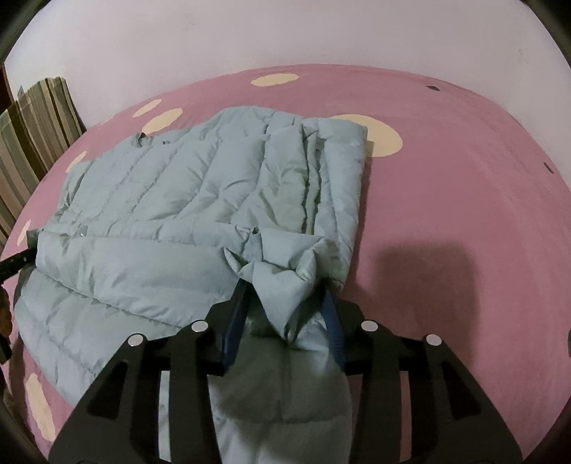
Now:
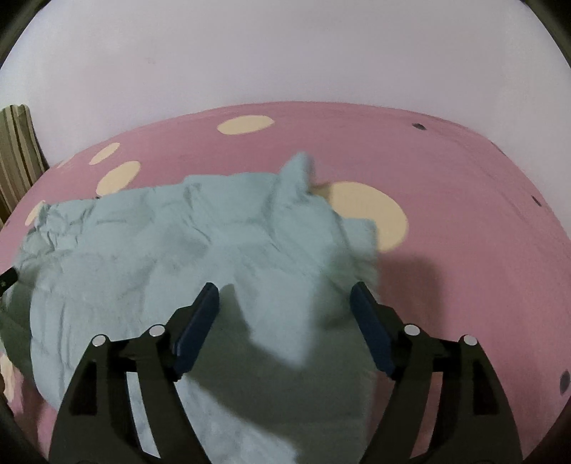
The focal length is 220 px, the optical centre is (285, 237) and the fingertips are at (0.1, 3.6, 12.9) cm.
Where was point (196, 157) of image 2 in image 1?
[232, 101]
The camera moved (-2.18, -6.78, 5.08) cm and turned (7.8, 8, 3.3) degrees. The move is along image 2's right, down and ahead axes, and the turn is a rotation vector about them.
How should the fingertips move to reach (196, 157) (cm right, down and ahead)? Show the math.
Same point in image 1: (232, 101)
Lens distortion: too large to triangulate
Depth ≈ 28.1 cm
Right of the camera ≈ -12.7 cm
Down from the camera ≈ -11.4 cm
Offset = (right, down, depth) − fingertips = (-12.7, -11.4, 28.1) − (0.1, 3.6, 12.9) = (-12.8, -15.0, 15.2) cm
Is that point where the fingertips would close? no
